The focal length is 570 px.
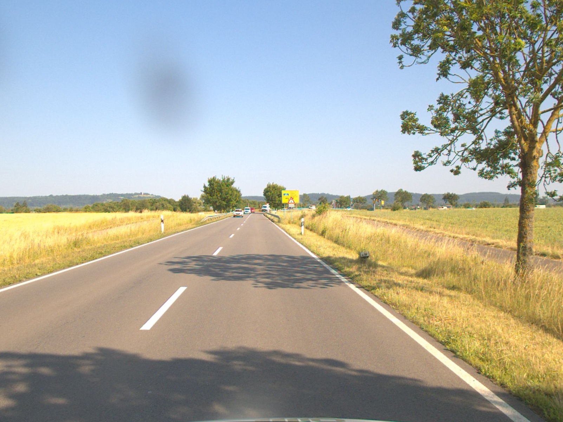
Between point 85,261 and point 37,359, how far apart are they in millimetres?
11243

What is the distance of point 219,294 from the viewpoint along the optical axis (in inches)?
406

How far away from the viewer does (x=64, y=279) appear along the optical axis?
1231cm

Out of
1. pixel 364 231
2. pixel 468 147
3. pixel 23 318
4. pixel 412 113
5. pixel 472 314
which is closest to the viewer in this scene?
pixel 23 318

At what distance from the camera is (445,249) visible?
16.7 metres

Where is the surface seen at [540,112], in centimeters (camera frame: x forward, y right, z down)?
(1040, 469, -171)

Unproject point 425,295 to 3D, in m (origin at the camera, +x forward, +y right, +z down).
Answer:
(10.34, 2.60, 1.45)

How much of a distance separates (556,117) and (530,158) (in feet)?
3.23

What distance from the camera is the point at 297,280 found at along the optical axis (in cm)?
1242

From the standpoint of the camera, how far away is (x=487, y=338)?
22.1 feet

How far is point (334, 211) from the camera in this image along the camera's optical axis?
4678 cm

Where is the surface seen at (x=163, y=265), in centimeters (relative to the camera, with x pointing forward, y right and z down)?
(1562, -326, 143)

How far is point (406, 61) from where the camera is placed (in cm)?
1067

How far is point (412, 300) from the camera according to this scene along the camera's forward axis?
31.4 ft

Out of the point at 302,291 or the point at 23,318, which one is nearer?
the point at 23,318

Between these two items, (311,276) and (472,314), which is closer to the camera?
(472,314)

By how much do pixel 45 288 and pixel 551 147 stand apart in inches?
384

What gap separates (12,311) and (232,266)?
24.4 ft

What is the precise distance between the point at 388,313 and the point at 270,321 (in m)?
1.85

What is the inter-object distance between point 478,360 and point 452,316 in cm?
226

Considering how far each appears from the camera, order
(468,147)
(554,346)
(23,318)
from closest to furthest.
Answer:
(554,346), (23,318), (468,147)

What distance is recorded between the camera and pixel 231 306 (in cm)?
902

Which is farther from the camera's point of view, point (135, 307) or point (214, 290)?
point (214, 290)
